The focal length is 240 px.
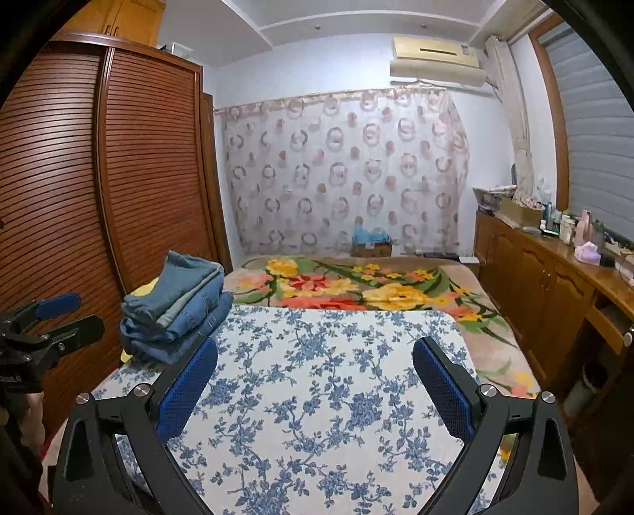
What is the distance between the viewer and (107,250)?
0.725 meters

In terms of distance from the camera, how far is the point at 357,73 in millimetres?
1648

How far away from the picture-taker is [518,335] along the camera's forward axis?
116.9cm

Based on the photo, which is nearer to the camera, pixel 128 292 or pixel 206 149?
pixel 128 292

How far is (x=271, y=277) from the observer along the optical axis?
4.528 feet

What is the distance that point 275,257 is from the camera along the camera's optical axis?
1.671 metres

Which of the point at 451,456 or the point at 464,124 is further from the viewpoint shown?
the point at 464,124

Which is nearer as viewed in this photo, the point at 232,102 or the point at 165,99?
the point at 165,99

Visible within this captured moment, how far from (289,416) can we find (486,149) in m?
2.421

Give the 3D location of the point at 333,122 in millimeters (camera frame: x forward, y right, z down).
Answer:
(1880, 180, -1331)

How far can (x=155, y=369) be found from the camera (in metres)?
0.389

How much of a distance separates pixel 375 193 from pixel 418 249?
63.1 cm

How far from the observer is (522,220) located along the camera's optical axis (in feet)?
3.995

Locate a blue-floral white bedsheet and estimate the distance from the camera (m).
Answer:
(325, 396), 0.340 m

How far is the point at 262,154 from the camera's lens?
212.3 cm

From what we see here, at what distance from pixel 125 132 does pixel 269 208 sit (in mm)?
1652

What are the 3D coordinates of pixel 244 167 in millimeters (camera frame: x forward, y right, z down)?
(2208, -670, -1045)

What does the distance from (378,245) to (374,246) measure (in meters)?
0.035
